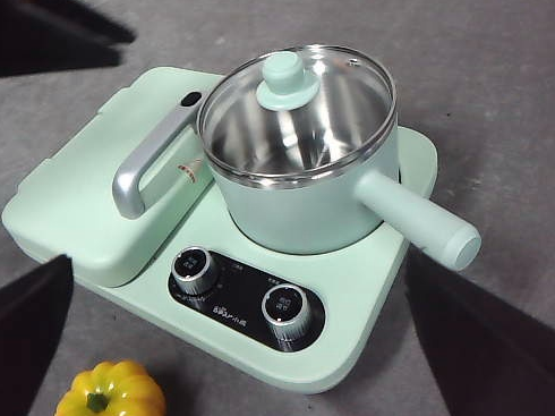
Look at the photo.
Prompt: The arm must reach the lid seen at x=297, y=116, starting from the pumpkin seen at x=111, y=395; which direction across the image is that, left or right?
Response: right

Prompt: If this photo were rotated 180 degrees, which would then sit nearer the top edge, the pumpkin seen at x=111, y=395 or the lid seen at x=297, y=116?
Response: the pumpkin

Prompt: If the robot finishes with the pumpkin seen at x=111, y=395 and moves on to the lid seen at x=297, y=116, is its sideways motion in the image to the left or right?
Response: right

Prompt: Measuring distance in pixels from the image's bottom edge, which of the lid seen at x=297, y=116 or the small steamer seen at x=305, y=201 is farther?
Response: the lid

